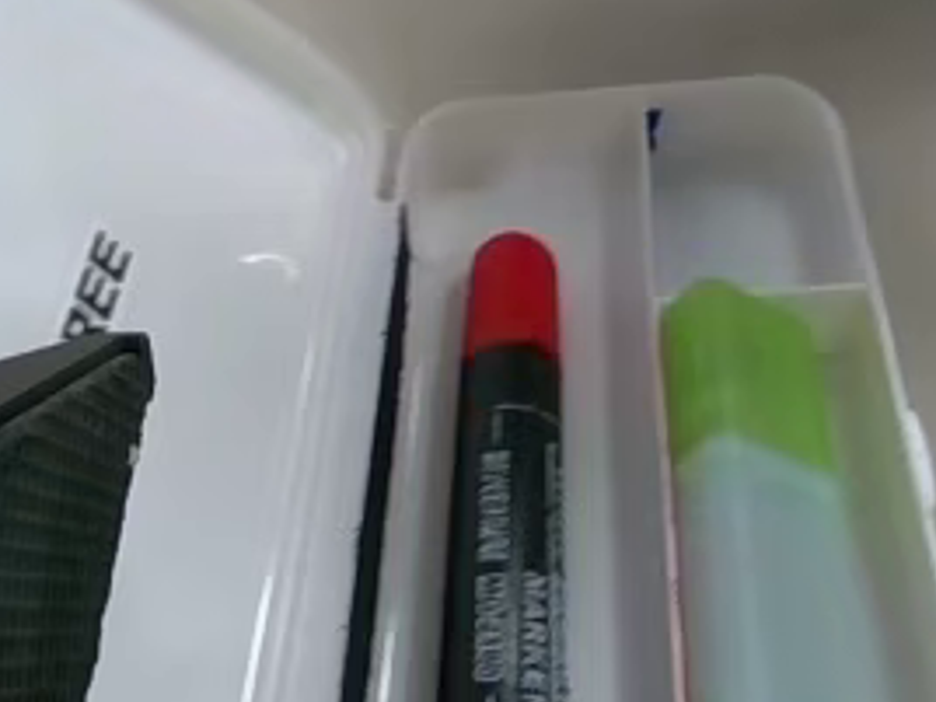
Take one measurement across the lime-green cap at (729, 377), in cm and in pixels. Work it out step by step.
Real size ≈ 2.6 cm
Endpoints: (664, 382), (821, 371)
Apparent size = √((821 - 664)² + (382 - 371)²) = 157 px
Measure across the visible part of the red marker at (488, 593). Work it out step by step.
Real size ≈ 1.7 cm
Endpoints: (445, 593), (564, 593)
Apparent size = 564 - 445 = 119 px
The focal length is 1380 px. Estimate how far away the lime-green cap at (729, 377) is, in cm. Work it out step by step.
Distance from the camera = focal length × real size / apparent size = 1380 × 2.6 / 157 = 22.9 cm
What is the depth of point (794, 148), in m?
0.266
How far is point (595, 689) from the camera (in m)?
0.193
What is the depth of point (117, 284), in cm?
19.2
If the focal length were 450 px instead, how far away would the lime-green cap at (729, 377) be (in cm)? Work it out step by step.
Distance from the camera = focal length × real size / apparent size = 450 × 2.6 / 157 = 7.5 cm
